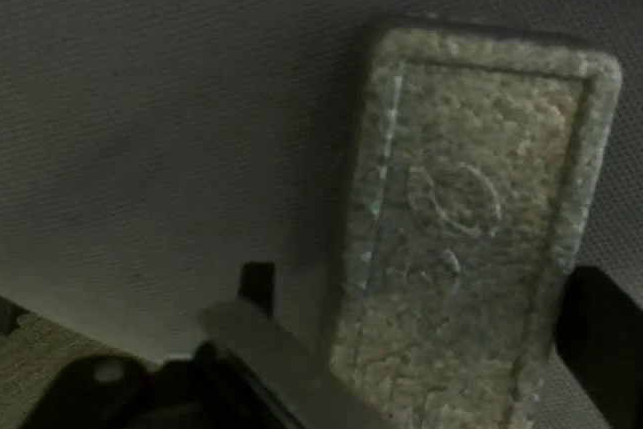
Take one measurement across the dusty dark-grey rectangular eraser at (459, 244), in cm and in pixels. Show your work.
Real size ≈ 5.0 cm
Opposite edges: (343, 224), (569, 264)
Apparent size = √((569 − 343)² + (264 − 224)²) = 230 px
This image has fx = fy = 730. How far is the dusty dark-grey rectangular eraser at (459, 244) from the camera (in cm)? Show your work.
Distance = focal length × real size / apparent size = 730 × 5.0 / 230 = 15.9 cm
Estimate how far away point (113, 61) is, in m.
0.18
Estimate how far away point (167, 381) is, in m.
0.12
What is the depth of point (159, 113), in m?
0.18
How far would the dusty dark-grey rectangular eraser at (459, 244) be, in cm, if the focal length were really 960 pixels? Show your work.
Distance = focal length × real size / apparent size = 960 × 5.0 / 230 = 20.9 cm
